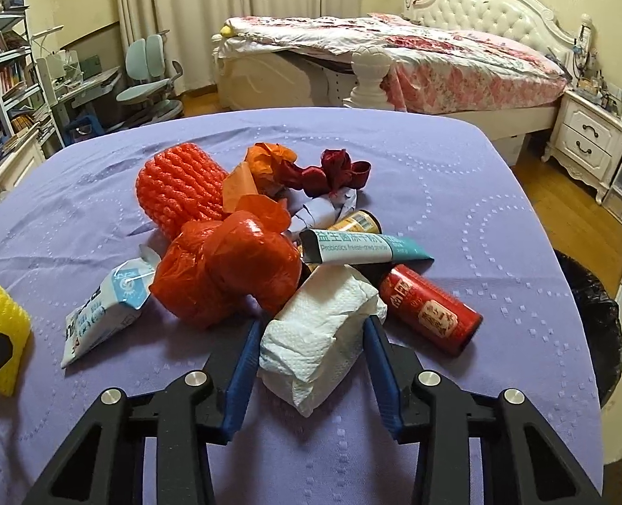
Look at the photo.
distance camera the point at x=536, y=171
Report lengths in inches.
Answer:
52.3in
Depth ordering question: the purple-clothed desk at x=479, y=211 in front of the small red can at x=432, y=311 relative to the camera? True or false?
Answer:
False
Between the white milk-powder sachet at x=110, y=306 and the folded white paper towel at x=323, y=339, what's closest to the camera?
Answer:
The folded white paper towel
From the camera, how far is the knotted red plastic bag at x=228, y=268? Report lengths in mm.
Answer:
110mm
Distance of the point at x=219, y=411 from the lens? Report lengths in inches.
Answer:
2.6in
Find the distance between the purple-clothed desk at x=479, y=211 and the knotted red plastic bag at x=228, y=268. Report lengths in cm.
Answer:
17.9cm
